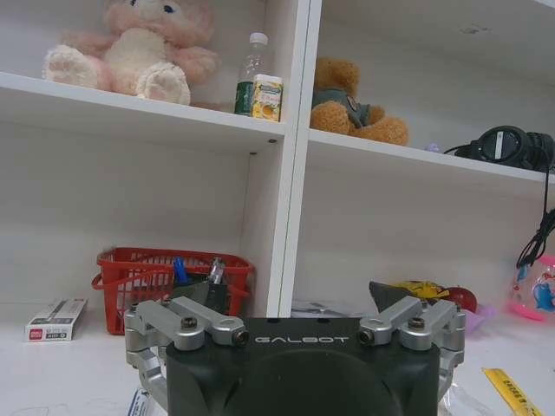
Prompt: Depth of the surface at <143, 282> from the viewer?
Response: 505 millimeters

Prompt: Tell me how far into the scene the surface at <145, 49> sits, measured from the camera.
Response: 545 millimeters

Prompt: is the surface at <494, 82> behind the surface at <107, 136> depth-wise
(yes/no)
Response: Yes

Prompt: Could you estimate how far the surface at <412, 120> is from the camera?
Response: 850 millimeters

